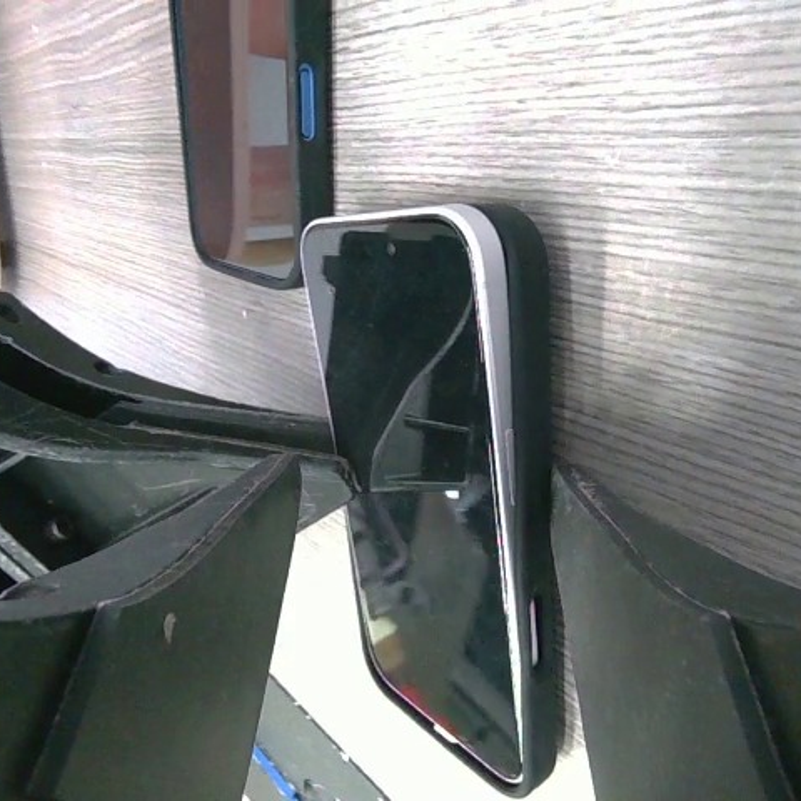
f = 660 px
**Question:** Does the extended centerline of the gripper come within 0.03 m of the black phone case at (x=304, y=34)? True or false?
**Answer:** false

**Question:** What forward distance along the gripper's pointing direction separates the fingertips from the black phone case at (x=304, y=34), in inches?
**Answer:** 4.0 in

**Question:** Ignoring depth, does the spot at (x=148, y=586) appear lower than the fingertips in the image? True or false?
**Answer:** true

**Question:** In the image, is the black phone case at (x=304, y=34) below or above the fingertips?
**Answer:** above

